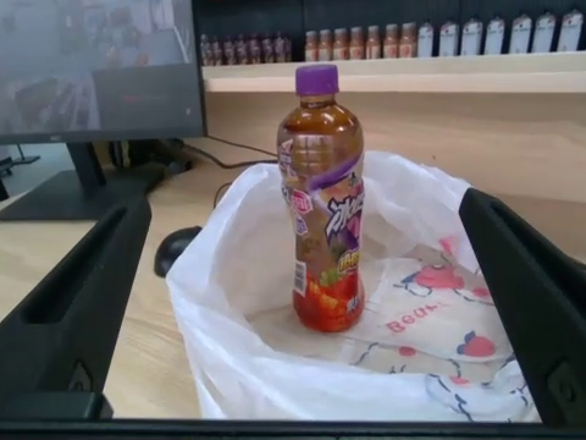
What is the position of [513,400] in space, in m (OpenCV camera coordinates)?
(0.136, 0.112, 0.251)

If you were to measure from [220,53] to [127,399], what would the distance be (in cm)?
216.2

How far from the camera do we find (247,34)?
2.143 m

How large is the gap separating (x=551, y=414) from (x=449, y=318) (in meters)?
0.299

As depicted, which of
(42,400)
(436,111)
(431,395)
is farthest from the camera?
(436,111)

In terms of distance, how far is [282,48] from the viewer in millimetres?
1938

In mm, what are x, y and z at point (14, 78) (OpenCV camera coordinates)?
(-431, -218, 598)

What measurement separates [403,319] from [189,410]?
0.200 m

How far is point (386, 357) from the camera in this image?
0.332m

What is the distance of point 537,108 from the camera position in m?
0.501

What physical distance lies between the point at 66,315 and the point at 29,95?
678mm

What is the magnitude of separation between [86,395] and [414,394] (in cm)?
25.3

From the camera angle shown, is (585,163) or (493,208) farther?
(585,163)

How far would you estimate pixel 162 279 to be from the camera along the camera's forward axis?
452mm

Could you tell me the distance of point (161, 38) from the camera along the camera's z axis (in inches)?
21.94

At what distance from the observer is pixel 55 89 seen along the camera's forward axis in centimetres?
59.7

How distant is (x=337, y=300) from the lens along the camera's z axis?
1.129 ft

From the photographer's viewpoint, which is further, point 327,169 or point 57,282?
point 327,169

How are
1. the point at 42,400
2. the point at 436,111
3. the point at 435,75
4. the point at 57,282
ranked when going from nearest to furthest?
the point at 42,400 → the point at 57,282 → the point at 435,75 → the point at 436,111

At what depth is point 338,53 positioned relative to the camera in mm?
1855

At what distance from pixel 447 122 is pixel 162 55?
16.21 inches

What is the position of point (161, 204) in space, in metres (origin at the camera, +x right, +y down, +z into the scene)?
(-0.210, -0.024, 0.630)

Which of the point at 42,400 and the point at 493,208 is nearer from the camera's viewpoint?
the point at 42,400
